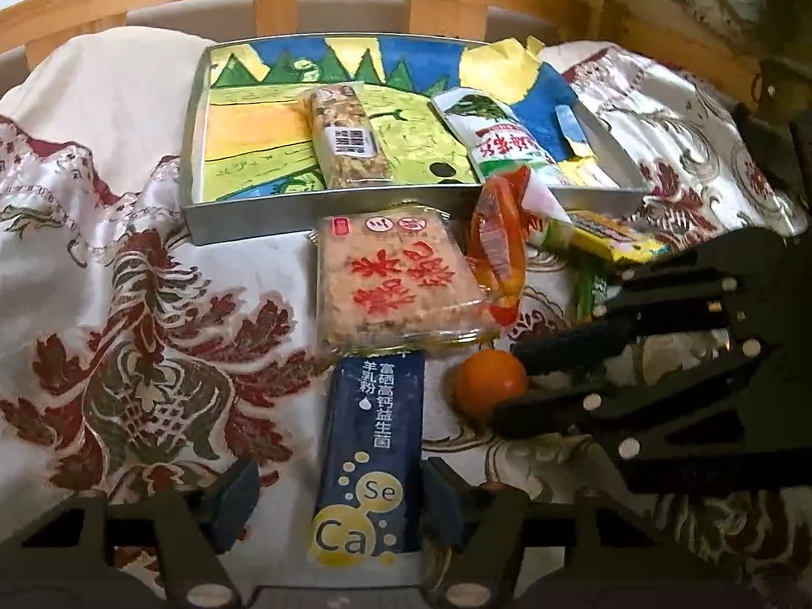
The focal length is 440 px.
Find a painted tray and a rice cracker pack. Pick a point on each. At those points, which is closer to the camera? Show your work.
Painted tray: at (241, 215), depth ≈ 25.0 cm
Rice cracker pack: at (396, 280), depth ≈ 20.8 cm
Depths: 20.8 < 25.0
Answer: rice cracker pack
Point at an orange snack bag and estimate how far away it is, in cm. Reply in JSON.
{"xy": [500, 244], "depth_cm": 22.9}
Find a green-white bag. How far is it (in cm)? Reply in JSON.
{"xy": [503, 138], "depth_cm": 29.9}
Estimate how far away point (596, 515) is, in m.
0.08
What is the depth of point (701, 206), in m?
0.28
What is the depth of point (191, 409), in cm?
17.9
